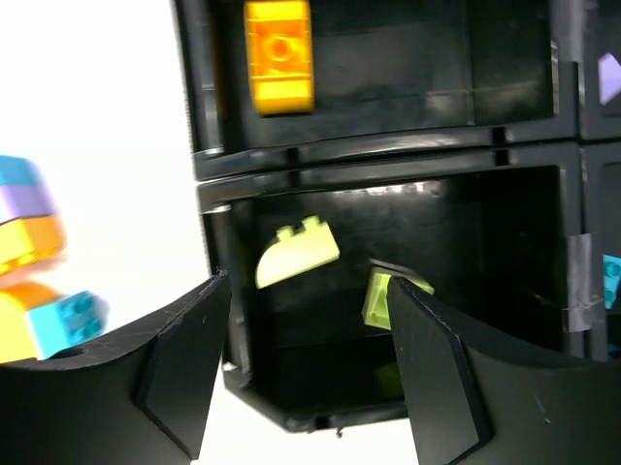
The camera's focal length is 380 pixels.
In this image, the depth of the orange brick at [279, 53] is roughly 20.8 cm.
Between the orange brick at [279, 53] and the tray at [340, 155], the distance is 8.6 cm.
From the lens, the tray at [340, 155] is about 16.0 cm away.
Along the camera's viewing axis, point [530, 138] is 16.1 cm out.
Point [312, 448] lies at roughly 25.7 cm from the camera.
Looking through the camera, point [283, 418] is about 17.5 cm away.
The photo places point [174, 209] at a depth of 23.9 cm.
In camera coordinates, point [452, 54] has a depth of 23.1 cm.
